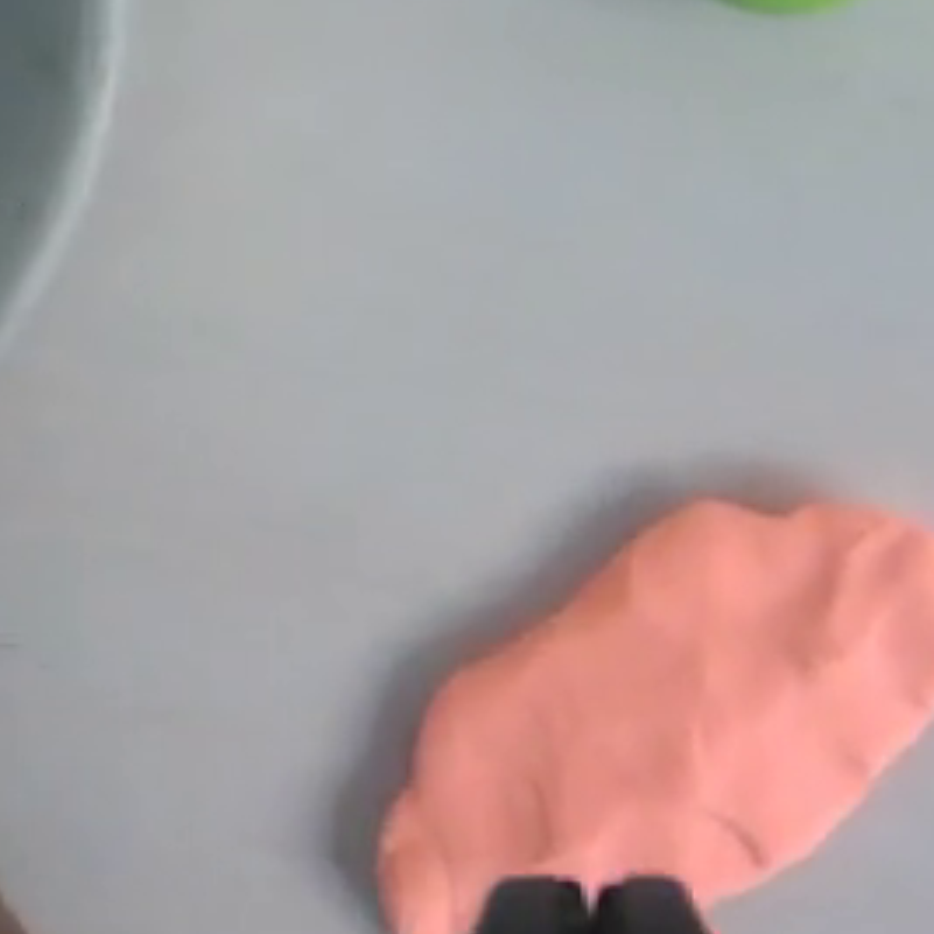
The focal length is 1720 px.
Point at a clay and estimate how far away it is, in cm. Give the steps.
Location: (687, 725)
Opposite edges: (566, 593), (776, 874)
Size in the image = √((776 − 566)² + (874 − 593)²) = 351 px
True size ≈ 4.3 cm
Depth = focal length × true size / size in the image = 1720 × 4.3 / 351 = 21.1 cm
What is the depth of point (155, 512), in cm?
23.0
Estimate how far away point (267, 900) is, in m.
0.236
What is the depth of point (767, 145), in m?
0.210
